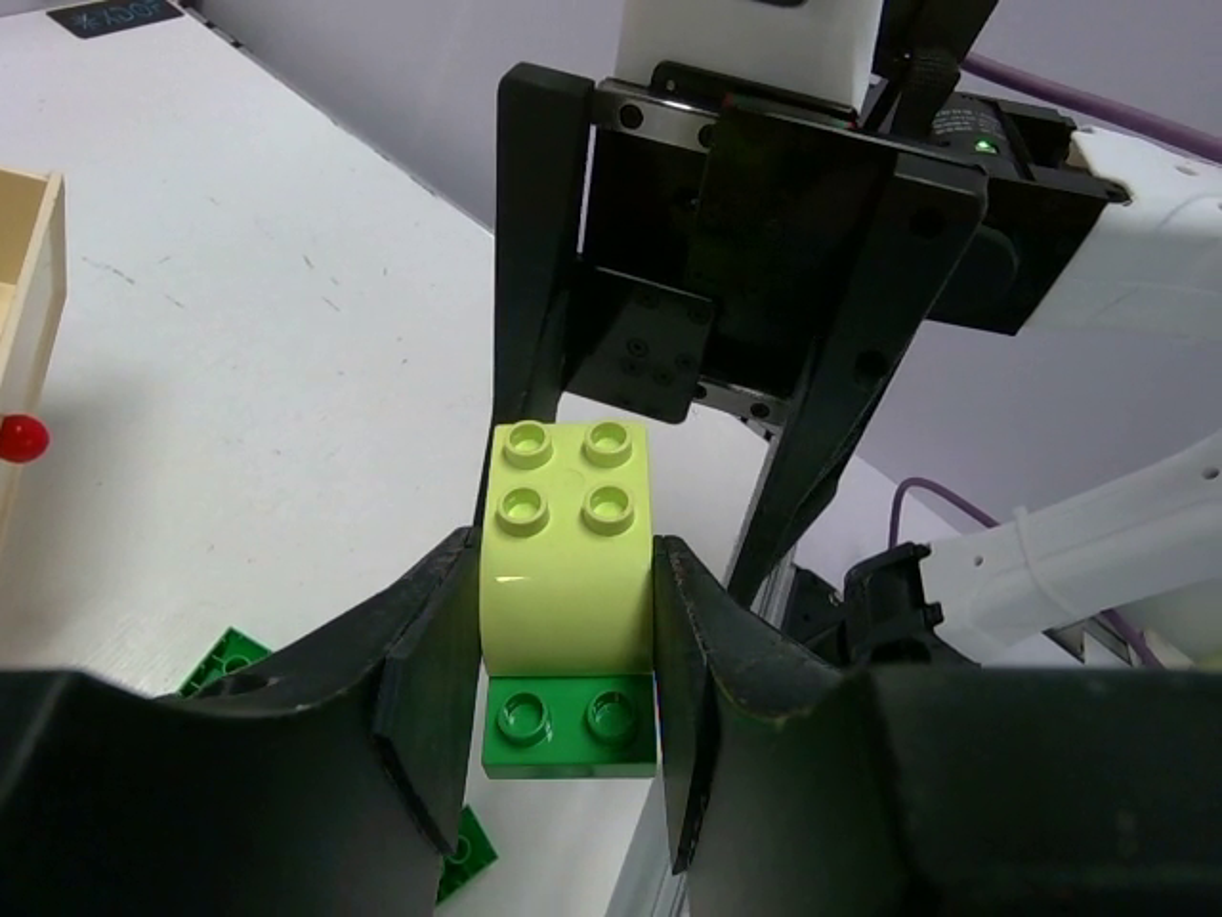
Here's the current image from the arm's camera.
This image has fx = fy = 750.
To reach the green brick at 548,726, which is stationary, would the green lego at 472,858 move closer to the camera or farther from the camera?
closer

Should the yellow-green lego at 566,553 go down or up in the frame in order to reach the green lego at 472,858?
down

Would the yellow-green lego at 566,553 be narrow enough for fingers opened to 1 centimeter?
no

The yellow-green lego at 566,553 stays where it is. Does the green brick at 548,726 need to move up or down in the image to get there?
up

Seen from the camera, does the yellow-green lego at 566,553 have to move closer or farther to get over to the green lego at 472,858?
farther

